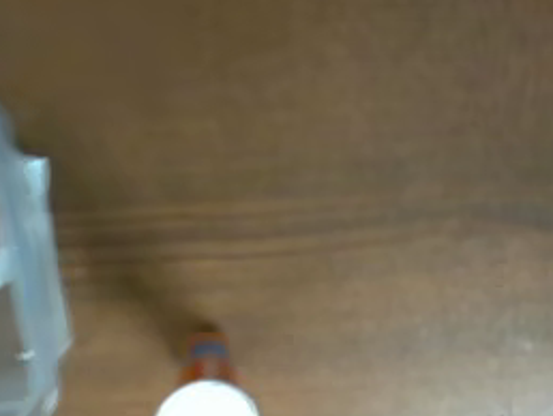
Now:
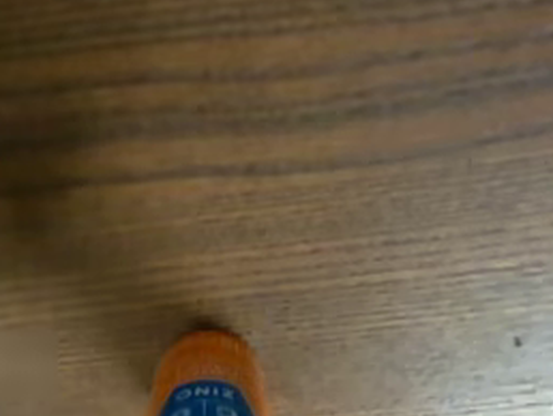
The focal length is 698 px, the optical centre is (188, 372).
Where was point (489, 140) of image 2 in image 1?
[334, 248]
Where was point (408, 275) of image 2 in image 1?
[301, 307]
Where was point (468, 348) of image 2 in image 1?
[331, 344]
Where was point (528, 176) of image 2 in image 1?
[352, 264]
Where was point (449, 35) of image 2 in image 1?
[314, 205]
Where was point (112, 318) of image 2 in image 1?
[163, 323]
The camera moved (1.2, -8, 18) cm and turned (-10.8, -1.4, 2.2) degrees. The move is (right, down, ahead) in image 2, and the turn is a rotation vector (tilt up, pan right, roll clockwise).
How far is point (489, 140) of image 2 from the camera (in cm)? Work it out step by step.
Match in image 1: (334, 248)
Lens distortion: small
Without the rotation = (334, 248) rotated by (10.8, 1.4, -2.2) degrees = (353, 98)
Disparity in x = 353 − 489 = -136 px
Pixels from centre = 353 − 188 = 165 px
Depth = (focal length × move right − pixels from centre × move ahead) / disparity = (698 × 1.2 − 165 × 18) / (-136) = (837.6 − 2970) / (-136) = -2132.4 / (-136) = 15.7 cm
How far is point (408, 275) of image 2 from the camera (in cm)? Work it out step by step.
Match in image 1: (301, 307)
Lens distortion: small
Without the rotation = (301, 307) rotated by (10.8, 1.4, -2.2) degrees = (318, 165)
Disparity in y = 165 − 275 = -110 px
Pixels from centre = 165 − 372 = -207 px
Depth = (focal length × move down − pixels from centre × move ahead) / disparity = (698 × (-8) − (-207) × 18) / (-110) = (-5584 − (-3726)) / (-110) = -1858 / (-110) = 16.9 cm
